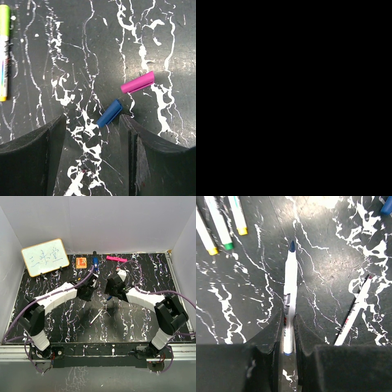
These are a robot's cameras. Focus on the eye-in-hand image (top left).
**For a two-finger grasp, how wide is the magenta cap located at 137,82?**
15 millimetres

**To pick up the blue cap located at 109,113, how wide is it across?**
15 millimetres

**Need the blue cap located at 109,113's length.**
43 millimetres

